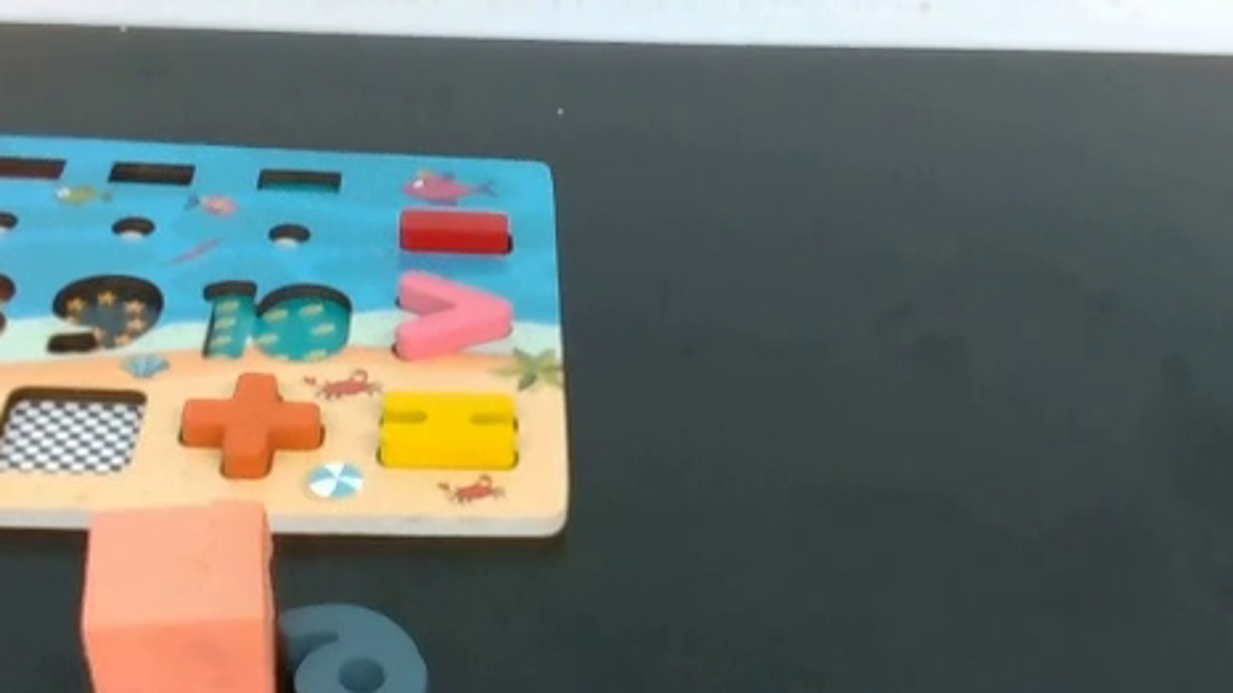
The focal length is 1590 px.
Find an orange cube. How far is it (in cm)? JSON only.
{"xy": [175, 622], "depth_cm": 27.9}
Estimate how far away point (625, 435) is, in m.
0.379
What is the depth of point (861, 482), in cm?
37.0
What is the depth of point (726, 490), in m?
0.364
